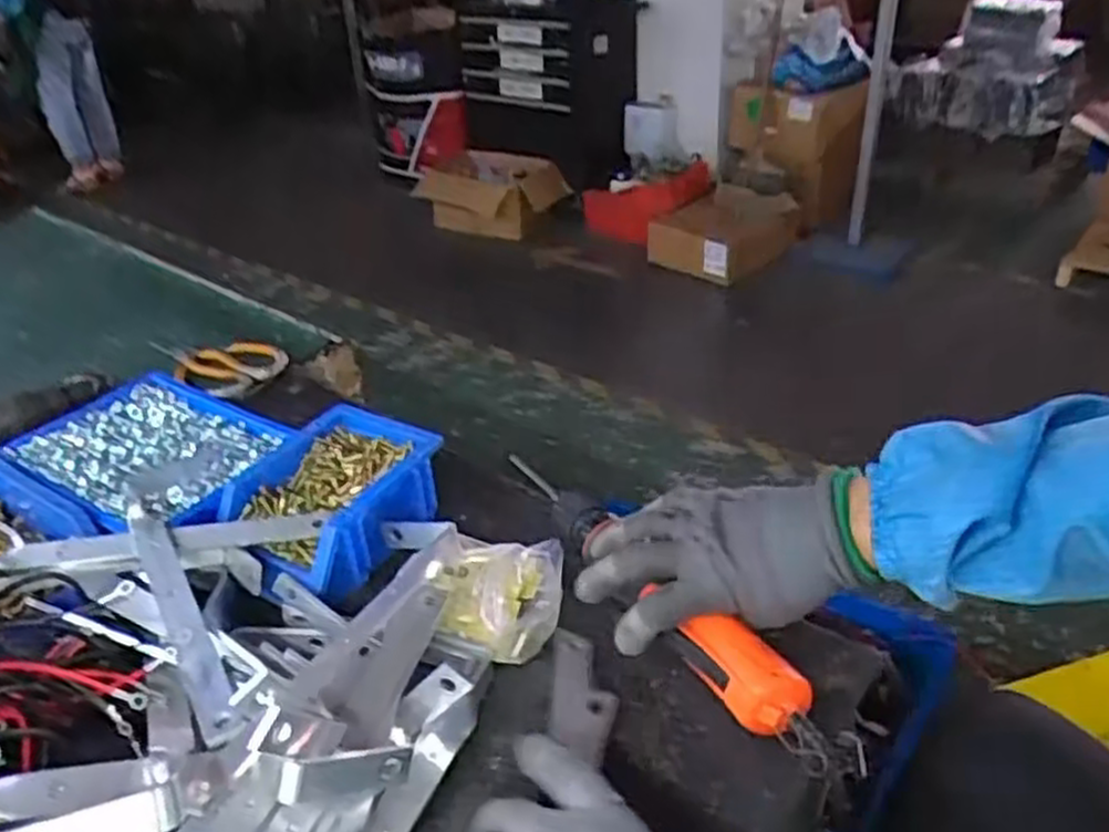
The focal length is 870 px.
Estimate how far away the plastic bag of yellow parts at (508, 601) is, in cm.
57.3
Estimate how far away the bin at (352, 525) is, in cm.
63.2
